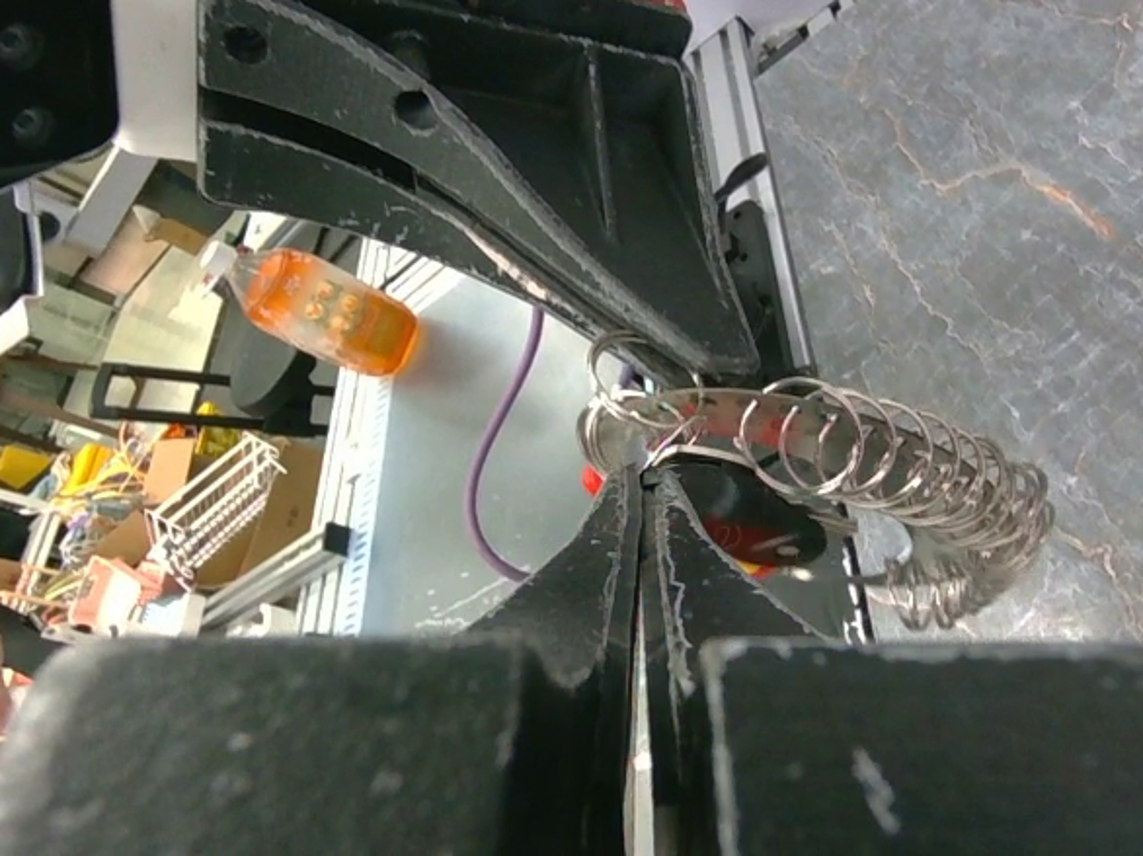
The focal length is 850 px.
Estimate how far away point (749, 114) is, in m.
0.631
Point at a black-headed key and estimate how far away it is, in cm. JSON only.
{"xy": [761, 515], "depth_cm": 16.8}
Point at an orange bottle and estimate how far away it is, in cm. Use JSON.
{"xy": [326, 311], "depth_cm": 79.2}
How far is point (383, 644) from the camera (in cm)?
3.4
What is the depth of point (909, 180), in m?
0.502
